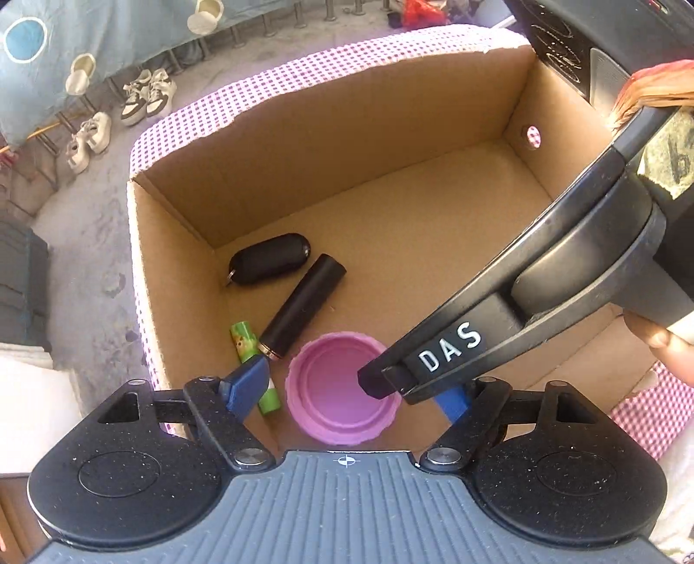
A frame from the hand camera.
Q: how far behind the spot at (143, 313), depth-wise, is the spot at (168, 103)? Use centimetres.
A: 79.9
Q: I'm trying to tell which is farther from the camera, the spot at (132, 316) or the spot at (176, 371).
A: spot at (132, 316)
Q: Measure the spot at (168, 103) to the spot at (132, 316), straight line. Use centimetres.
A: 78.1
